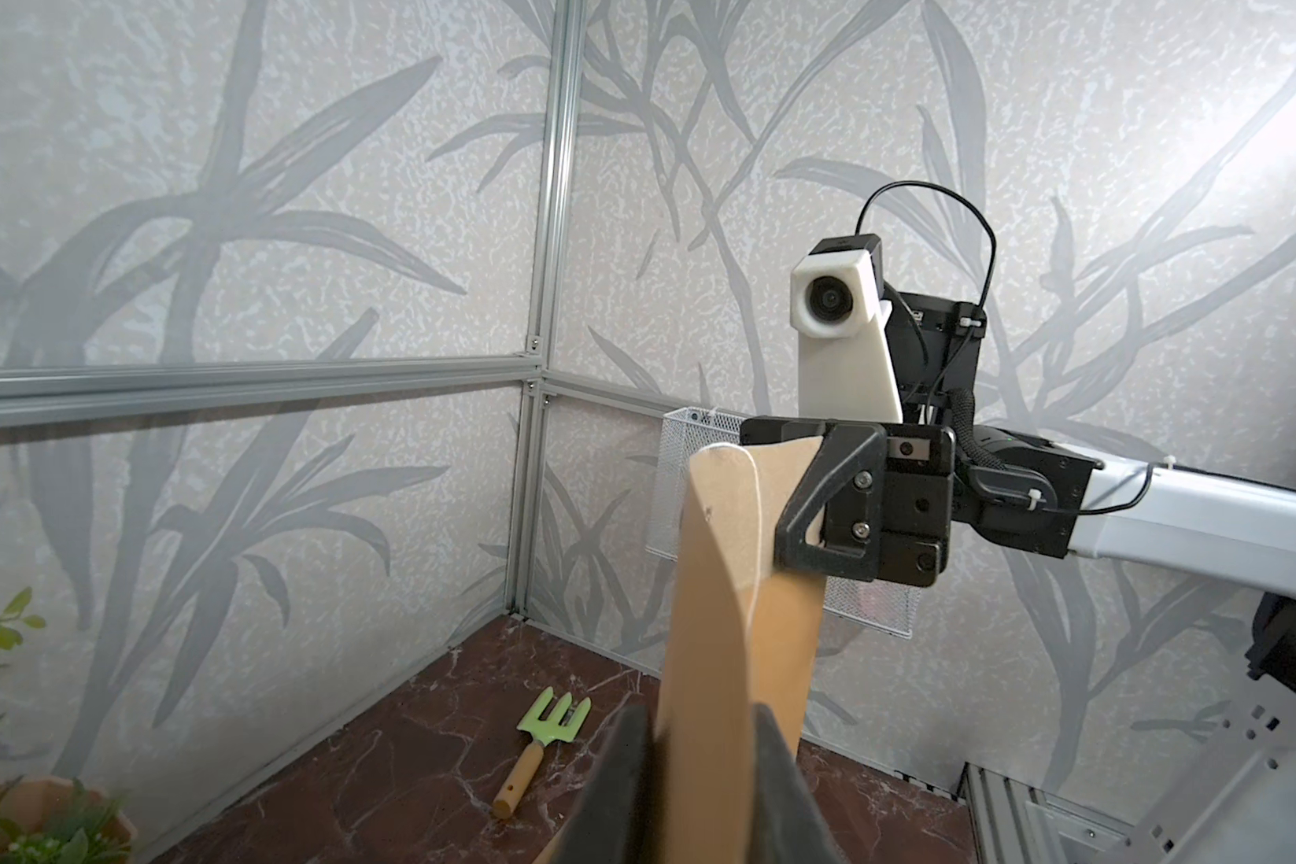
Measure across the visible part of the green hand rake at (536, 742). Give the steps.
Physical size ≈ 16.5 cm
Endpoints: (491, 806), (570, 696)
Size in pixels = sqrt((570 - 491)^2 + (806 - 696)^2) = 135 px
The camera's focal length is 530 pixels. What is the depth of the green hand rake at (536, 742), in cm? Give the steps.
Depth = focal length * physical size / size in pixels = 530 * 16.5 / 135 = 64.8 cm
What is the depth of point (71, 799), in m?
0.302
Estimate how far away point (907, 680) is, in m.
0.732
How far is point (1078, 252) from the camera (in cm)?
60.6
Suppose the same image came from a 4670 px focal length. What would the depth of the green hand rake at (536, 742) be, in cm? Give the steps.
Depth = focal length * physical size / size in pixels = 4670 * 16.5 / 135 = 570.8 cm
